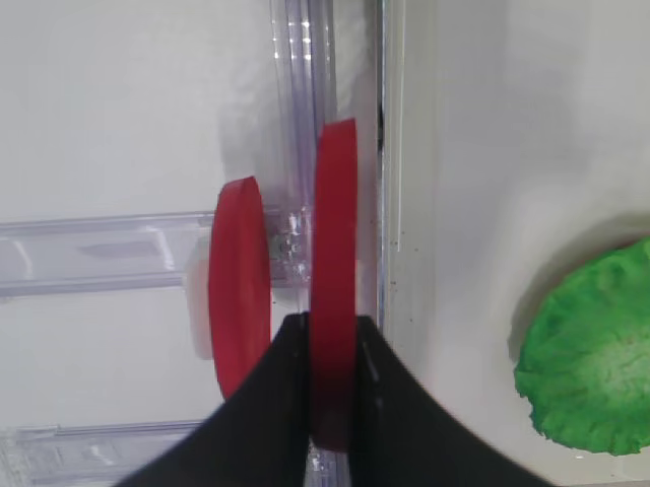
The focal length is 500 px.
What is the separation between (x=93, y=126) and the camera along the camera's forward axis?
0.20 metres

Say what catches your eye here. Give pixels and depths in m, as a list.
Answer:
- red tomato slice (333, 234): 0.094 m

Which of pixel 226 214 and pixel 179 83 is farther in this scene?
pixel 179 83

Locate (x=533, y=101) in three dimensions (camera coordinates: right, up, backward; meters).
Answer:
(0.080, 0.046, -0.194)

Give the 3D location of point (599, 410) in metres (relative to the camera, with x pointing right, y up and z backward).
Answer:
(0.127, -0.088, -0.234)

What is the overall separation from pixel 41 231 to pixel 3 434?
0.400 ft

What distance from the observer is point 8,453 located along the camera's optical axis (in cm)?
26.0

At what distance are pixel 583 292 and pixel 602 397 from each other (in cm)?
6.2

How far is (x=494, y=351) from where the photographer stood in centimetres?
24.3

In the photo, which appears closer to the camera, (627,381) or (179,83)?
(179,83)

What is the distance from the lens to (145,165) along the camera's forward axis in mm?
202

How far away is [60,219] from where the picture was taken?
210mm

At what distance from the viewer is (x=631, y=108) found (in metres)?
0.19

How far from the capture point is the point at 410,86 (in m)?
0.19

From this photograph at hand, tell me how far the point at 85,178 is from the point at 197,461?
6.67 inches

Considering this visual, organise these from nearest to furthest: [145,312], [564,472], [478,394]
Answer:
[145,312]
[478,394]
[564,472]

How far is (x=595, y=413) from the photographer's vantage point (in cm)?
23.4

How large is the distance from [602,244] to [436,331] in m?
0.08
